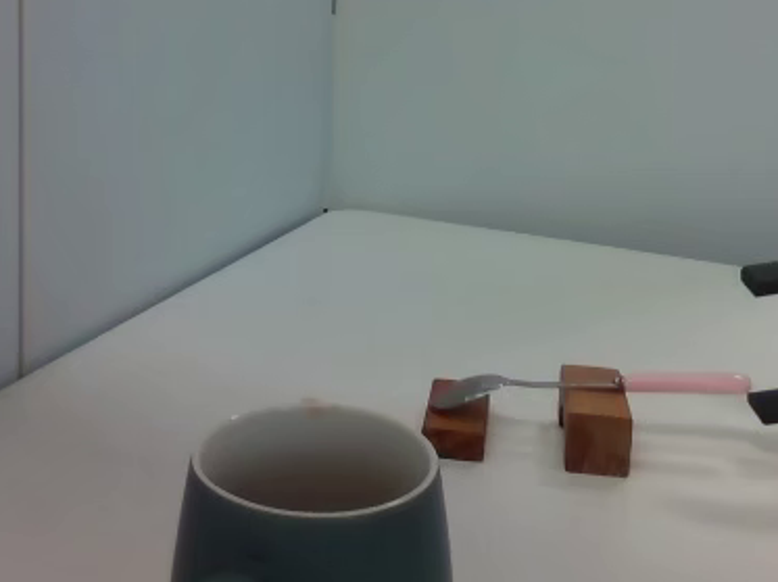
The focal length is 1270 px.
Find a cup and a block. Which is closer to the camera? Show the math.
Cup: at (311, 516), depth ≈ 35.5 cm
Block: at (455, 432), depth ≈ 59.5 cm
Compare the depths: 35.5 < 59.5
Closer to the camera: cup
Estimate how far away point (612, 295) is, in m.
0.855
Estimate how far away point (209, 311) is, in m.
0.796
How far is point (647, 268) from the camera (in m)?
0.923
